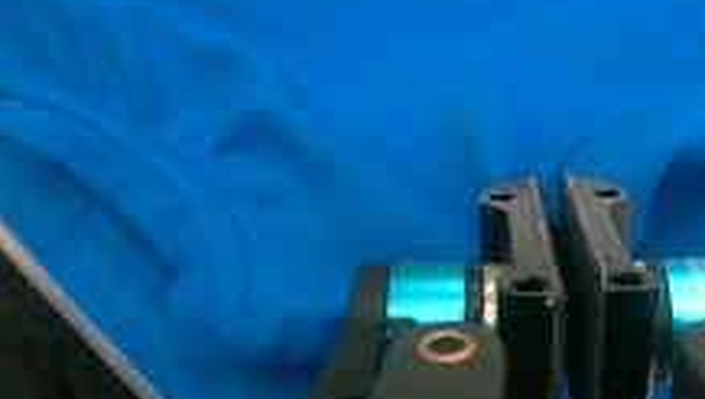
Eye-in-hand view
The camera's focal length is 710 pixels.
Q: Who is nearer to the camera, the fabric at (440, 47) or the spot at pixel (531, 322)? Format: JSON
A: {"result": "spot at pixel (531, 322)"}
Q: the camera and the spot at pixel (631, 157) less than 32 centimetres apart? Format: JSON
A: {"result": true}
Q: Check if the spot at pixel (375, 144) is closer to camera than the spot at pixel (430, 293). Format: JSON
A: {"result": false}
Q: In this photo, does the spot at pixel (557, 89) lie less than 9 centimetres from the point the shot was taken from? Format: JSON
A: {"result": false}
